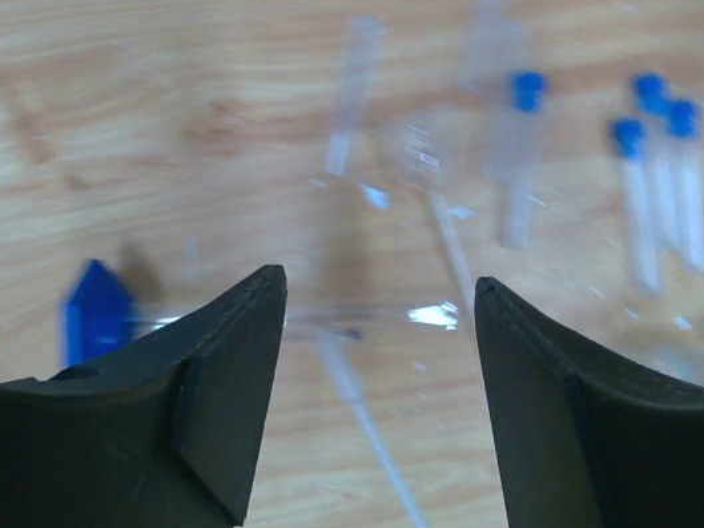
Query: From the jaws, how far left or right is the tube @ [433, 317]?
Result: Something like 2.5 centimetres right.
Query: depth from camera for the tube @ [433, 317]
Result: That's 25.6 centimetres.
